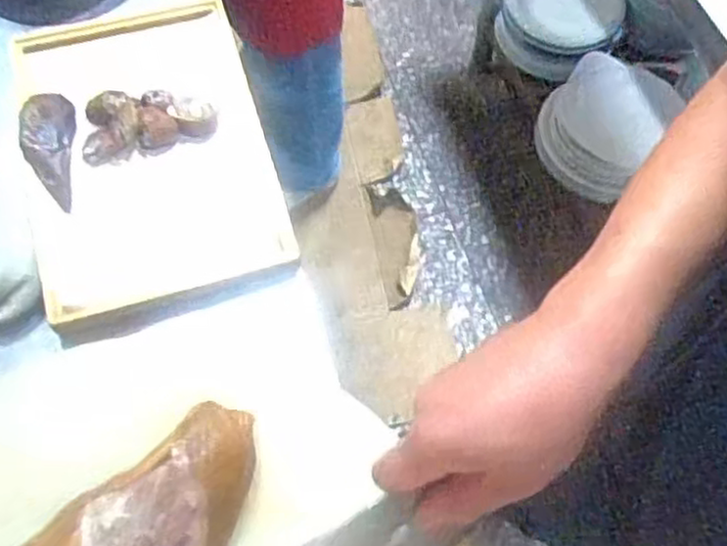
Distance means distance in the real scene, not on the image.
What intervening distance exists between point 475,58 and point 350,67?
24.3 cm

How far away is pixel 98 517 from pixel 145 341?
0.591 feet

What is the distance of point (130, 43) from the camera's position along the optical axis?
0.758 metres

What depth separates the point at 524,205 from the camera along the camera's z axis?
4.996ft

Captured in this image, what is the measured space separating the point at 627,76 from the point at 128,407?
1.127 meters

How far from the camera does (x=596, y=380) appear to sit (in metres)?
0.384

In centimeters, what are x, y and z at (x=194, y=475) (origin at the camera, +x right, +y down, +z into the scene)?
(-10.5, 12.5, 47.4)

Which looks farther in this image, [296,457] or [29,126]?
[29,126]

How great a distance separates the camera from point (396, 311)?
142.4 cm

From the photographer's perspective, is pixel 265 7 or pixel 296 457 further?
pixel 265 7

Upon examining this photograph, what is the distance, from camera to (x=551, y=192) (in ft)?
4.943

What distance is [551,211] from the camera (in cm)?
150.4

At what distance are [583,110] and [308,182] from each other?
54.4 centimetres

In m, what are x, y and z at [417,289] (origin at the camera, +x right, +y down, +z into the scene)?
(0.105, 0.031, 1.448)

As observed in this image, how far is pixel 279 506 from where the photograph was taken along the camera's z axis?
0.511 metres

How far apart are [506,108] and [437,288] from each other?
0.384 m

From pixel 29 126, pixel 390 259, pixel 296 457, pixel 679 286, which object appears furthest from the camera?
pixel 390 259

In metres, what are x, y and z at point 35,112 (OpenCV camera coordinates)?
(-0.318, -0.157, 0.718)

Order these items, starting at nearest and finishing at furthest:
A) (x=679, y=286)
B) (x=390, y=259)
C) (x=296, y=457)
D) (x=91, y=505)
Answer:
(x=679, y=286) < (x=91, y=505) < (x=296, y=457) < (x=390, y=259)

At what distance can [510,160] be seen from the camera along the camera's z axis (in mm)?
1513

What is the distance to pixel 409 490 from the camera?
0.419 metres

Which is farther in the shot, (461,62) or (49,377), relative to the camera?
(461,62)

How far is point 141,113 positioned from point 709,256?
52.8 centimetres
